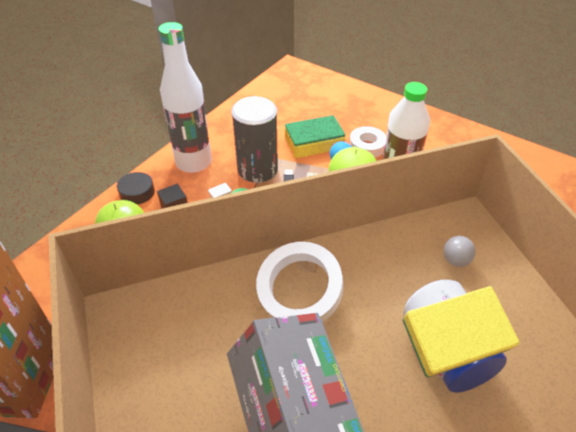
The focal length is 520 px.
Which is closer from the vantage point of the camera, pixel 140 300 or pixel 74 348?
pixel 74 348

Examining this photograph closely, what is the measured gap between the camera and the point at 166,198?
0.765m

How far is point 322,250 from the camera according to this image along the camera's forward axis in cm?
66.5

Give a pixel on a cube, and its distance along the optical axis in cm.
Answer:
(171,197), 76.6 cm

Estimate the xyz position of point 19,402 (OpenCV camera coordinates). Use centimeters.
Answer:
(-27.5, 19.1, 54.7)

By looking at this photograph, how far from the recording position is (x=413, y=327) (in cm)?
52.5

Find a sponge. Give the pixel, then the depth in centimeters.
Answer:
(313, 135), 86.8 centimeters

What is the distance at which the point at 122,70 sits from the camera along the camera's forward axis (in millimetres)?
2541

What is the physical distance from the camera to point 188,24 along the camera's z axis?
173.6 centimetres

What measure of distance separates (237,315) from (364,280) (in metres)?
0.175

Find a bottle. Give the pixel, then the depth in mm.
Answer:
(183,104), 759 mm

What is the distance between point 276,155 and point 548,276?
429 millimetres

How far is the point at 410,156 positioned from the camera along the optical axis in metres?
0.696

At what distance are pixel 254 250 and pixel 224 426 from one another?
24.4cm

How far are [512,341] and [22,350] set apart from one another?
497 mm

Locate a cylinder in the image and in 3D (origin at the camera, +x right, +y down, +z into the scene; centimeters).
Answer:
[135, 187], at (-22.9, -4.3, 79.7)

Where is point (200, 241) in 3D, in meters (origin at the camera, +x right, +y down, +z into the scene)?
(-0.113, 0.033, 0.680)

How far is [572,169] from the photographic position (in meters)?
0.859

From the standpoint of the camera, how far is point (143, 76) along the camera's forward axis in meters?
2.508

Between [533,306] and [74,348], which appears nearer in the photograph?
[74,348]

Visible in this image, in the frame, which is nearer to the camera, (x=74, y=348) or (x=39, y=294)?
(x=74, y=348)
